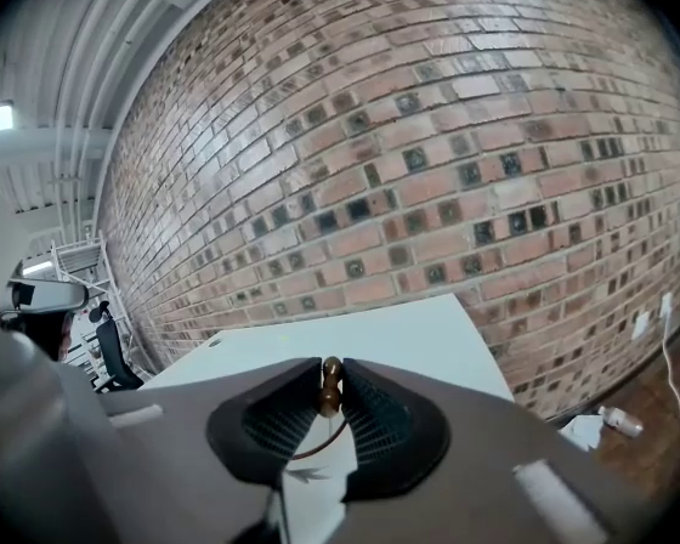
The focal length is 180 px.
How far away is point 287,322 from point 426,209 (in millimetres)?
472

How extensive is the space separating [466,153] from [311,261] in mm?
413

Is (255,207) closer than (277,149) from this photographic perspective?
No

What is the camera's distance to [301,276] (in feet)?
1.53

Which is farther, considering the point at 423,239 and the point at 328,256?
the point at 328,256

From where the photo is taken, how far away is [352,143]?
340 millimetres

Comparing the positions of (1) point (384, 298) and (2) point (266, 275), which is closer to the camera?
(1) point (384, 298)

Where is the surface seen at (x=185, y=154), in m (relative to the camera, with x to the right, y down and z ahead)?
(-0.559, -0.427, 0.473)

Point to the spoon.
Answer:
(330, 389)

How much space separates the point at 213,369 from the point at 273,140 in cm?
59.6

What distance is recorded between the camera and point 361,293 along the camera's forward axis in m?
0.43

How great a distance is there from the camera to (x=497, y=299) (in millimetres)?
339

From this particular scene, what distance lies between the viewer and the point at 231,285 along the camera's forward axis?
0.56 m

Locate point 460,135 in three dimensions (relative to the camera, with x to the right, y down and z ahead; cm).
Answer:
(23.9, -26.7, 27.4)

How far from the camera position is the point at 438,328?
0.930 feet

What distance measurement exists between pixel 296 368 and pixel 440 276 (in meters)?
0.37

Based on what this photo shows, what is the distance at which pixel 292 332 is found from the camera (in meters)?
0.46

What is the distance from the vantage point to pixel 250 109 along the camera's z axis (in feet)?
1.21
